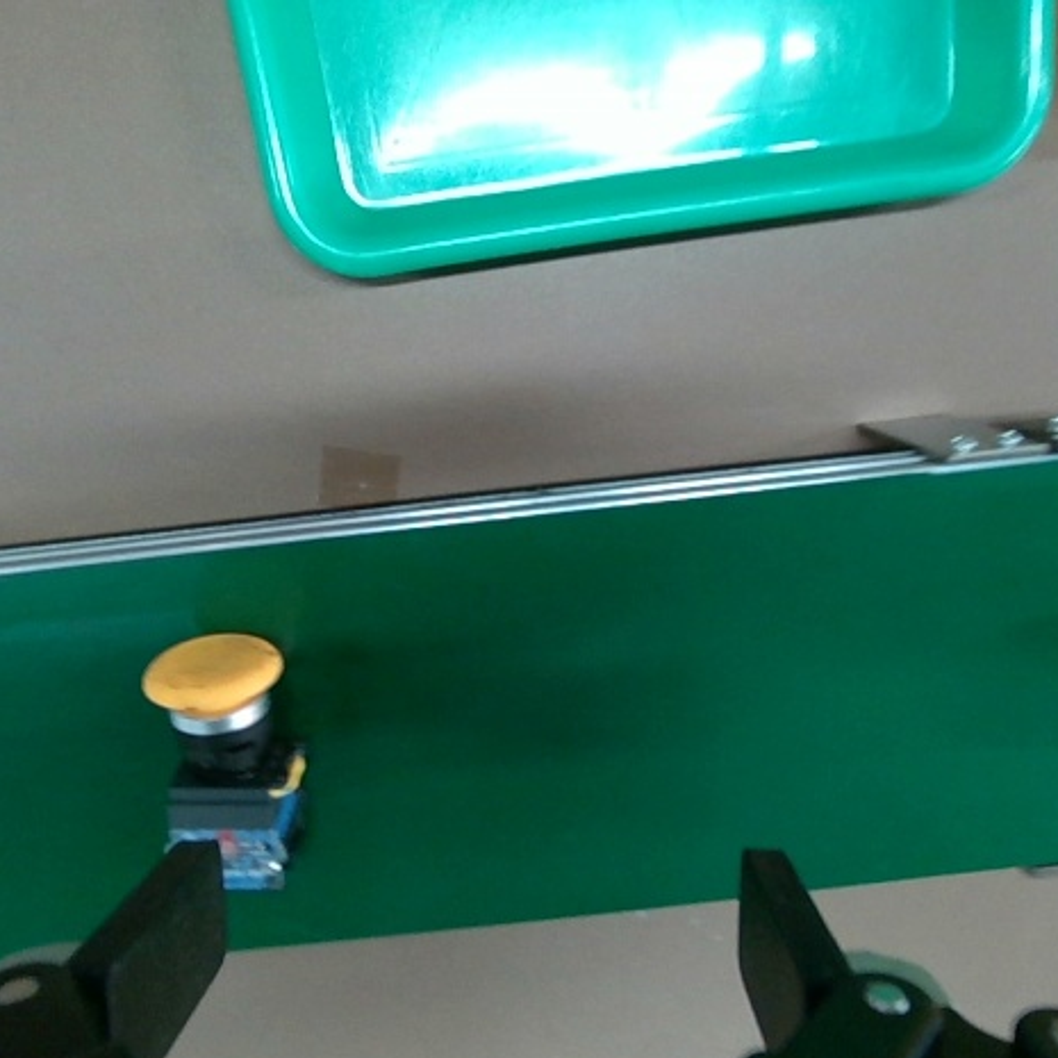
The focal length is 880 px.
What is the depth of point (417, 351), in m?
0.320
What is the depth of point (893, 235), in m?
0.312
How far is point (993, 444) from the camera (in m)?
0.276
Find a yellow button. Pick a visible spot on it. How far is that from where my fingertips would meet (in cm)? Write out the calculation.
Where the fingertips would meet: pixel (489, 870), depth: about 16.4 cm
Yellow button: pixel (210, 676), depth: about 26.0 cm
Ahead = object depth - fingertip depth = 26.0 - 16.4 = 9.6 cm
Right of the fingertips: about -8.9 cm
Down from the fingertips: about -2.2 cm
Distance = sqrt(ahead^2 + right^2 + down^2) = sqrt(9.6^2 + (-8.9)^2 + (-2.2)^2) = 13.3 cm
